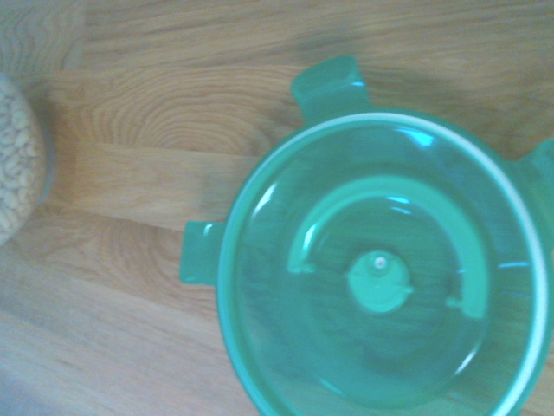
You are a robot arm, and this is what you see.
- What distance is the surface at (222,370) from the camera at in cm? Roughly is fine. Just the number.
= 33
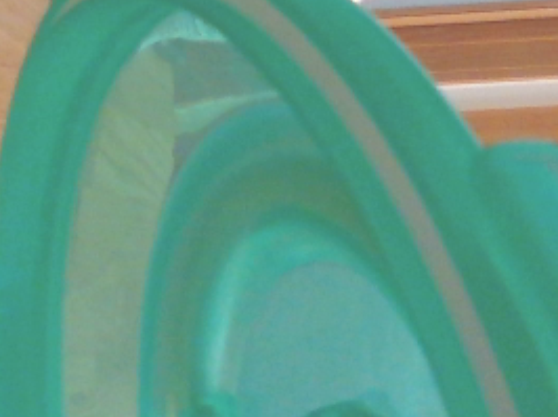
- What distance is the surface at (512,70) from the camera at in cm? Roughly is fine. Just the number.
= 211
